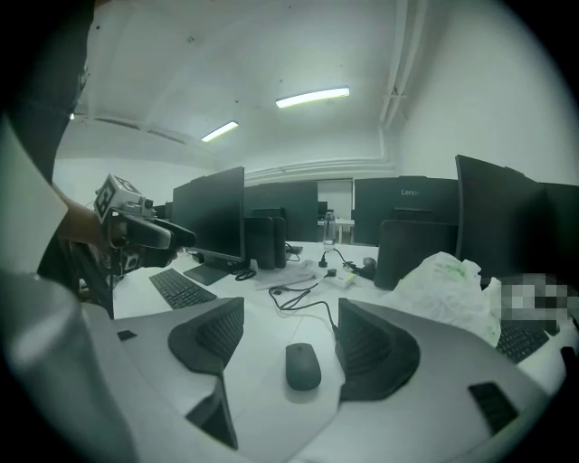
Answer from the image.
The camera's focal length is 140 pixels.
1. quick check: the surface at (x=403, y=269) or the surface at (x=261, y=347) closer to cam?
The surface at (x=261, y=347)
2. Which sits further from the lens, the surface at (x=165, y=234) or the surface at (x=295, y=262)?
The surface at (x=295, y=262)
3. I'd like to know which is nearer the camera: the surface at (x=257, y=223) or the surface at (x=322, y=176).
The surface at (x=257, y=223)
